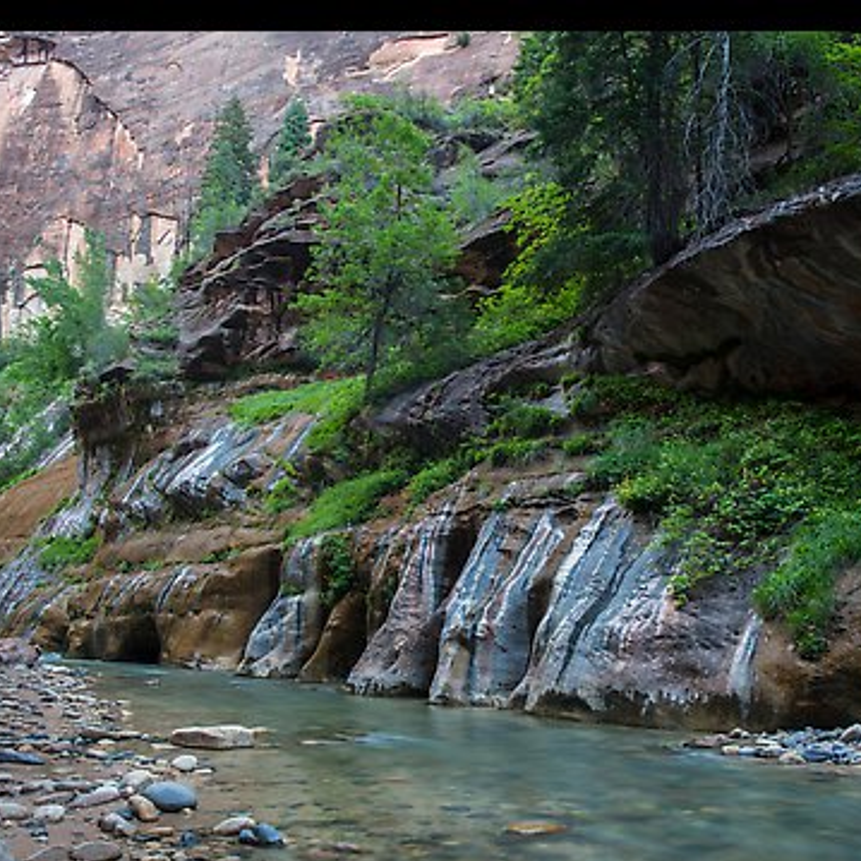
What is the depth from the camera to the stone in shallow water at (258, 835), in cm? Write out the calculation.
Edge pixels: (237, 835), (284, 839)
True size across the view ≈ 22.7 cm
Apparent size = √((284 − 237)² + (839 − 835)²) = 47 px
Focal length ≈ 830 px
Depth = focal length × true size / apparent size = 830 × 22.7 / 47 = 400.9 cm
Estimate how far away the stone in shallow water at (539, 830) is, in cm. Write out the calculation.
Edge pixels: (505, 828), (566, 828)
True size across the view ≈ 32.1 cm
Apparent size = 566 − 505 = 61 px
Depth = focal length × true size / apparent size = 830 × 32.1 / 61 = 436.8 cm
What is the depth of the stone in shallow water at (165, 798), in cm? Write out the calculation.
Edge pixels: (140, 793), (195, 793)
True size across the view ≈ 30.7 cm
Apparent size = 195 − 140 = 55 px
Depth = focal length × true size / apparent size = 830 × 30.7 / 55 = 463.3 cm
